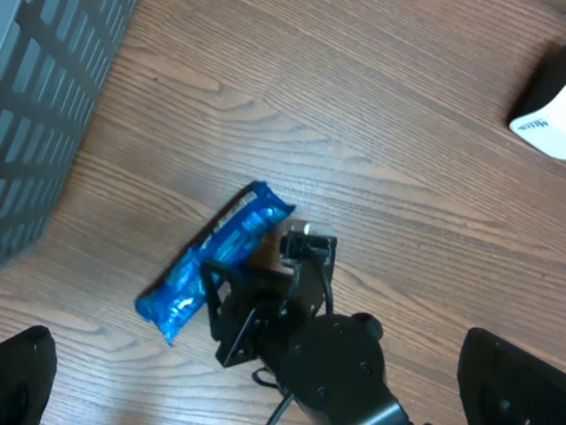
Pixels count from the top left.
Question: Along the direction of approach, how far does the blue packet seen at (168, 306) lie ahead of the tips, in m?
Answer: 0.233

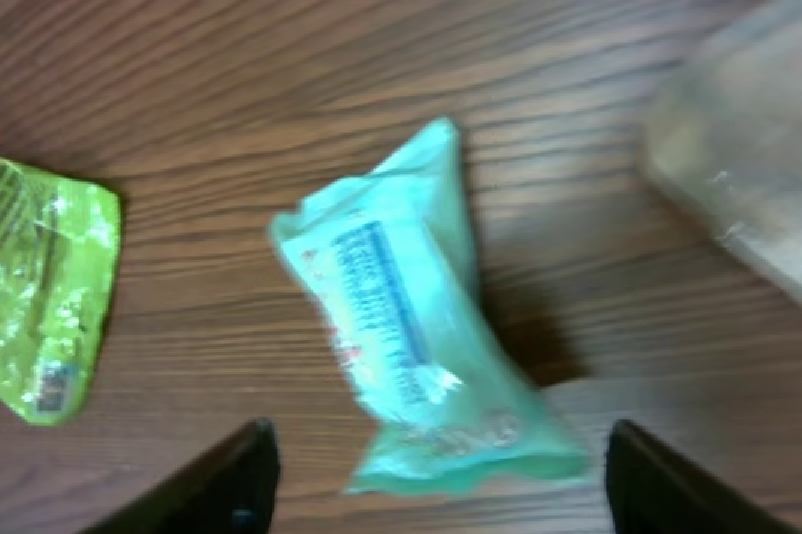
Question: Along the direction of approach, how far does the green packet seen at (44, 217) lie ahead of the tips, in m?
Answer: 0.144

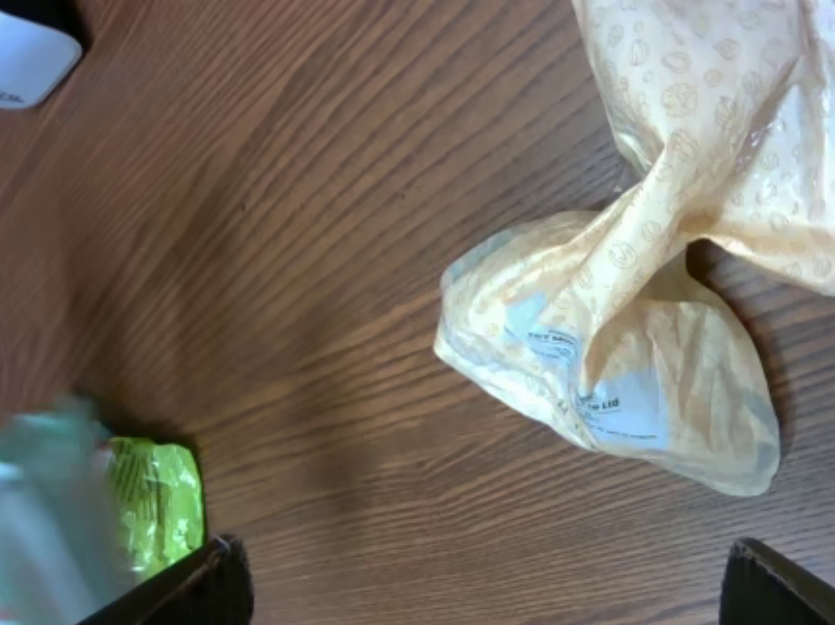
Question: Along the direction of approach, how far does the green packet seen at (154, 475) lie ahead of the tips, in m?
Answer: 0.267

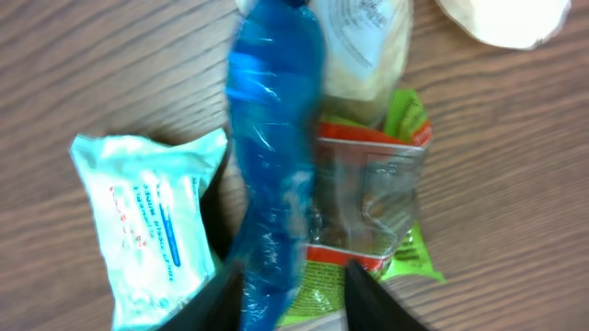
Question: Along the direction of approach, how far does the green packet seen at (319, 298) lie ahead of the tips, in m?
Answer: 0.057

